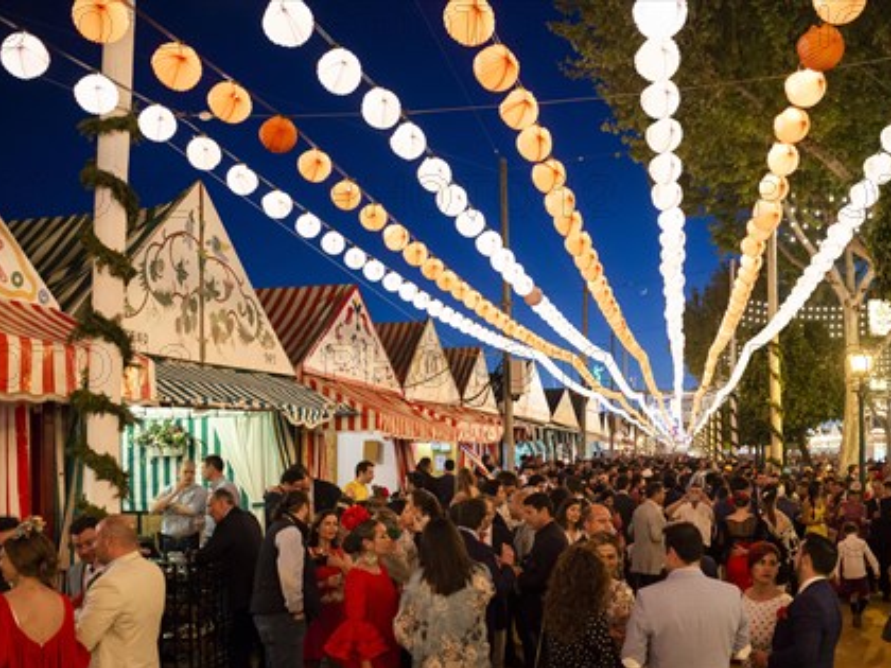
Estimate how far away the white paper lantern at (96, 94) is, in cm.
572.5
